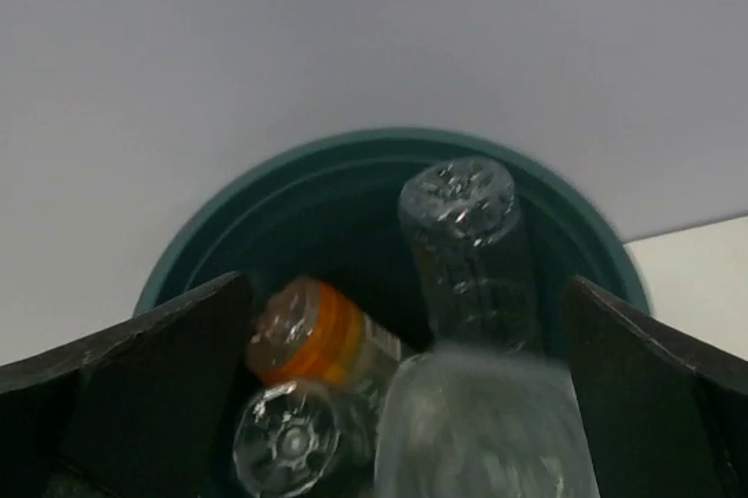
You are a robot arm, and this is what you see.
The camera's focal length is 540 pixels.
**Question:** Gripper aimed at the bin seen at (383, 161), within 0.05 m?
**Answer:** no

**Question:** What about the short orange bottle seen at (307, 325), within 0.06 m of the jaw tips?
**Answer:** no

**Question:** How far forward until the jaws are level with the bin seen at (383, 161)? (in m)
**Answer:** 0.138 m

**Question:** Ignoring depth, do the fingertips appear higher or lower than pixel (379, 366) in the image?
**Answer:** higher

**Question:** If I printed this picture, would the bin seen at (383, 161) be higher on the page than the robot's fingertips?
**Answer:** yes

